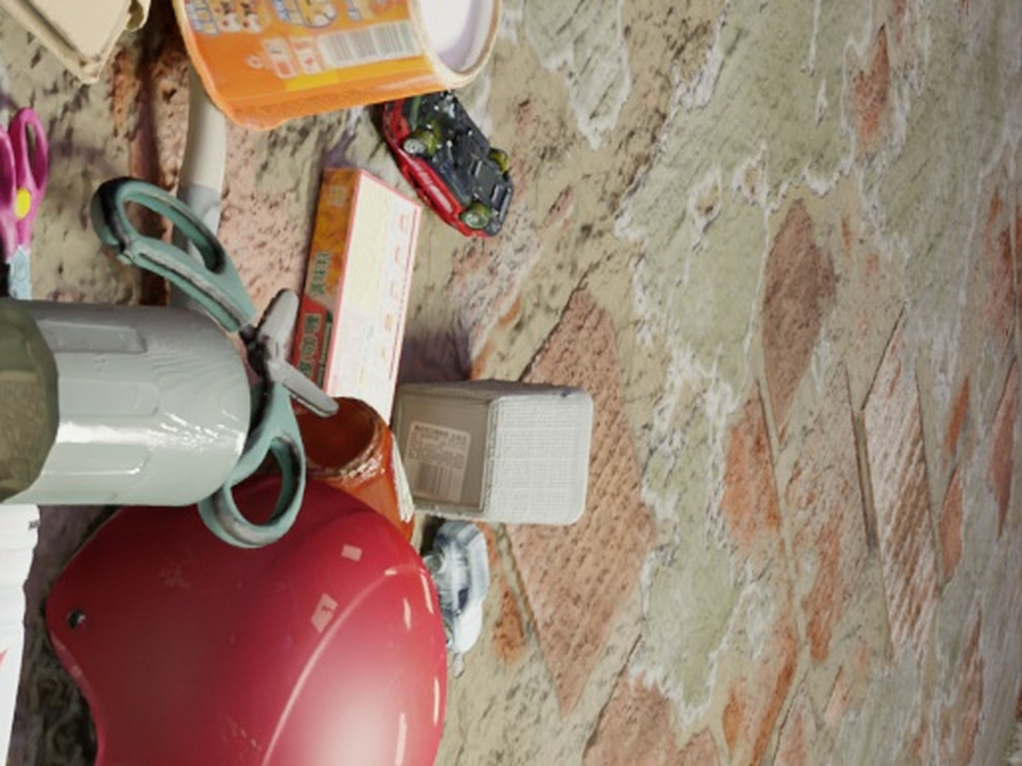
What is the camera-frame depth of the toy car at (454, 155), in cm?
108.8
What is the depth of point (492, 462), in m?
1.095
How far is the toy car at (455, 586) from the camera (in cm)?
119.2
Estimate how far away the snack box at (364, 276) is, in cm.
103.8
